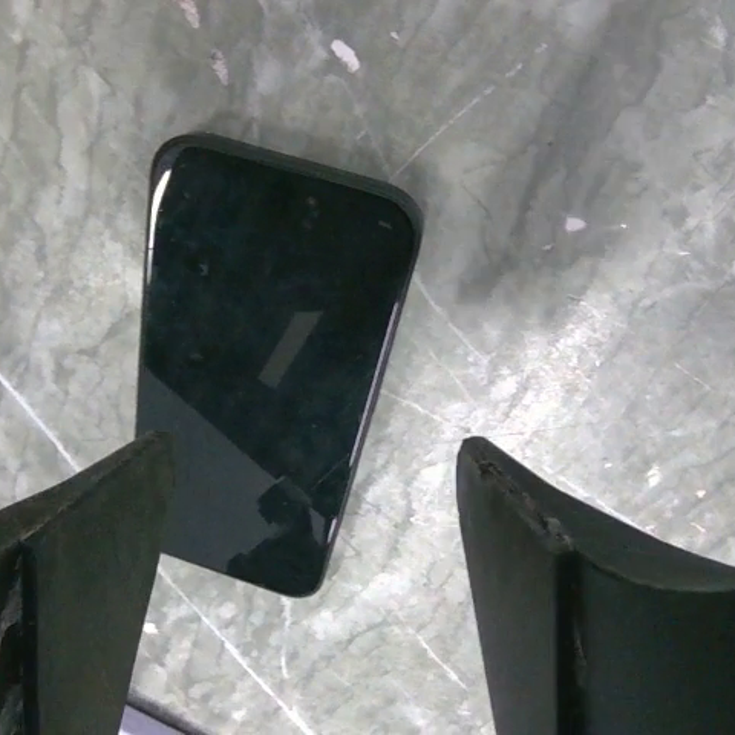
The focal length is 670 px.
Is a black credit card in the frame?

no

Determine the physical width of the glossy black phone seen at [277, 352].

My estimate is 7.0 centimetres.

